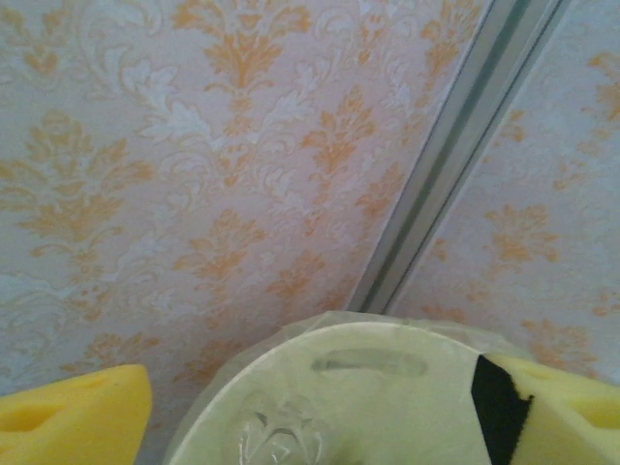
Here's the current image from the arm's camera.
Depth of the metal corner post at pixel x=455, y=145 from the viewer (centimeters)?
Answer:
28.0 centimetres
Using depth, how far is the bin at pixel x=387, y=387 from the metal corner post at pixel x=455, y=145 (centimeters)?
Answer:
19.2 centimetres
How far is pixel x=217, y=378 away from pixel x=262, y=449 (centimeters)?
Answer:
5.0 centimetres
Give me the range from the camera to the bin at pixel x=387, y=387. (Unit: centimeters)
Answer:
29.6 centimetres
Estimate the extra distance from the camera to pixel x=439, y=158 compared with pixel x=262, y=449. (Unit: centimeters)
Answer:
7.1 centimetres
